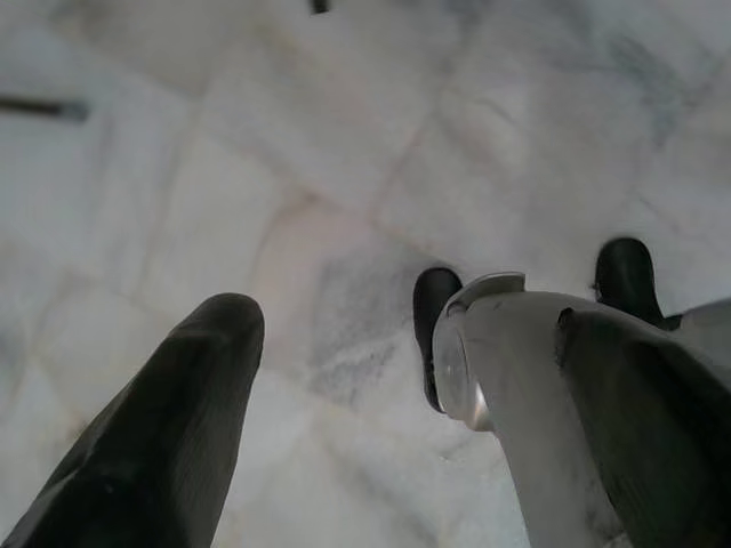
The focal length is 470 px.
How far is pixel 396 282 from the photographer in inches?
24.39

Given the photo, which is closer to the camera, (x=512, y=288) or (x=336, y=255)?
(x=512, y=288)

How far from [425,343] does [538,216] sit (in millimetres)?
221

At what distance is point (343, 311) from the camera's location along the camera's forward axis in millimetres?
629

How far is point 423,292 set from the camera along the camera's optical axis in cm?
60.5

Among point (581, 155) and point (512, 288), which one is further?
point (581, 155)

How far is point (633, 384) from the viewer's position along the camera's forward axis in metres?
0.073

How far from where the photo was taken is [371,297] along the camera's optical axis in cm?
62.5

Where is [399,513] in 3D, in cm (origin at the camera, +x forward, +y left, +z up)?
(66.1, -4.4, -35.0)

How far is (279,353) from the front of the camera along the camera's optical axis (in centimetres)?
64.3

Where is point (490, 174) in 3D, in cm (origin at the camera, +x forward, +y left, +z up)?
(59.7, -15.7, 12.4)

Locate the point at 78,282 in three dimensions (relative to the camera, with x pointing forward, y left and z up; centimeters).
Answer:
(64.8, 40.9, -1.8)

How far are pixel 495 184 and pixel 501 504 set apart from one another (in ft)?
1.465

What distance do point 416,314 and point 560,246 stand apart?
0.682 ft

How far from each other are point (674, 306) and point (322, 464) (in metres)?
0.529

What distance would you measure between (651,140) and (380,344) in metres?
0.436

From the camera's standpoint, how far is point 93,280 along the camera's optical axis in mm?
646

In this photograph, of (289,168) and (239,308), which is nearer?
(239,308)

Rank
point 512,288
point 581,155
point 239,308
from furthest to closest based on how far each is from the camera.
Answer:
point 581,155 > point 512,288 > point 239,308

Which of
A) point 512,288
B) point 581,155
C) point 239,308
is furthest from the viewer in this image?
point 581,155

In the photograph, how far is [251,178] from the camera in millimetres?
614

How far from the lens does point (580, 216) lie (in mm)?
598

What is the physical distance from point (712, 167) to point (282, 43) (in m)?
0.572
